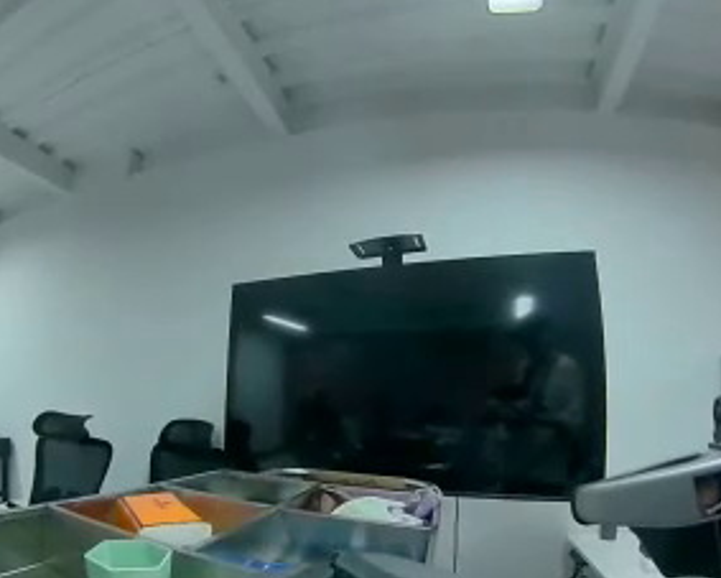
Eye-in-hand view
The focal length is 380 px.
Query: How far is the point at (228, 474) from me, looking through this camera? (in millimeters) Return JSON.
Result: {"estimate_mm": 701}
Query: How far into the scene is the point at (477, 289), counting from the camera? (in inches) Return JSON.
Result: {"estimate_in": 43.7}
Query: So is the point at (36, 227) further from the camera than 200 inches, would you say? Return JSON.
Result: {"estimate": false}
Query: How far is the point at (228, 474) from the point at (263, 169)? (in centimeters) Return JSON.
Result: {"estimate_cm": 174.1}
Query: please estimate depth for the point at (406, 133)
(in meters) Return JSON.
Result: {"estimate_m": 1.953}
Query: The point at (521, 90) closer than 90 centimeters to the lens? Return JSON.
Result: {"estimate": false}
